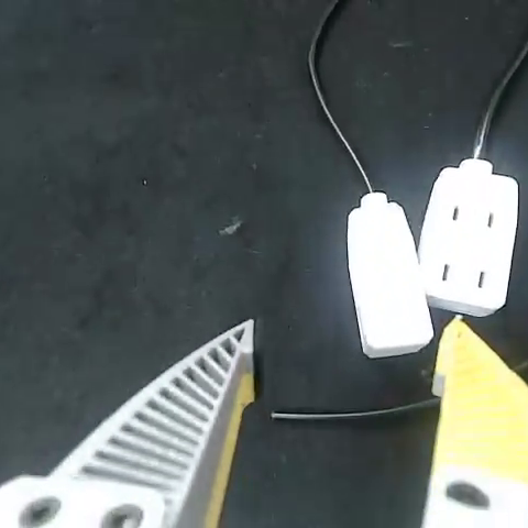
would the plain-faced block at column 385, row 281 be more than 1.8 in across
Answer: No
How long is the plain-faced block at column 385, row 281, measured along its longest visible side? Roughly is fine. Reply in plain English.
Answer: 2 in end to end.
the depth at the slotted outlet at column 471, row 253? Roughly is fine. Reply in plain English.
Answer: It's about 6 in away.
